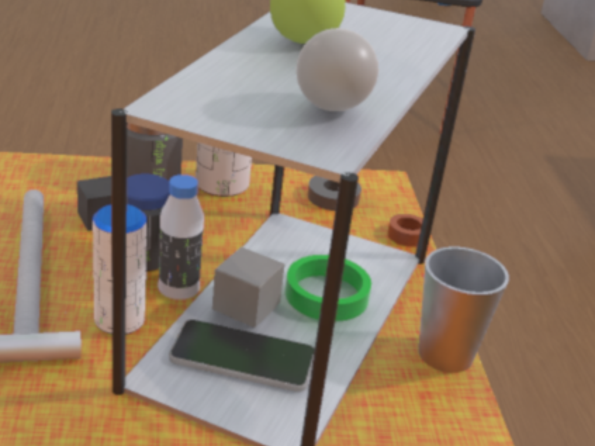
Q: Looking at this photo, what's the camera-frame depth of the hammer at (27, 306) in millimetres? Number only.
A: 908
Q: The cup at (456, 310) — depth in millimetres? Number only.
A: 884
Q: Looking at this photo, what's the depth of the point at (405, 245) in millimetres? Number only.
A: 1134
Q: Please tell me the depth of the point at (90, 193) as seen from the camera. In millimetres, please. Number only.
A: 1071
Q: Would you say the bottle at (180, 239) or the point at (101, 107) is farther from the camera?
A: point at (101, 107)
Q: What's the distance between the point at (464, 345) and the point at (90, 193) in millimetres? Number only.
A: 476
